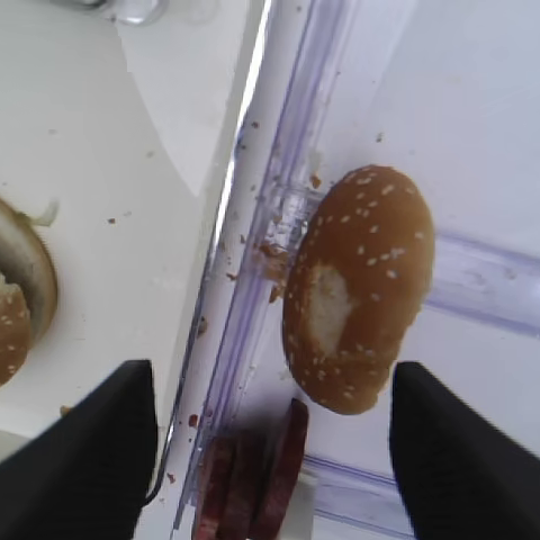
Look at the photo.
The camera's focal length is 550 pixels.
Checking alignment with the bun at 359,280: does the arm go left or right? right
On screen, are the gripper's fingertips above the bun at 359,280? no
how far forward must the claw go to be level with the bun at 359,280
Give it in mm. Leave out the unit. 45
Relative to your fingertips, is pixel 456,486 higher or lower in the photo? lower
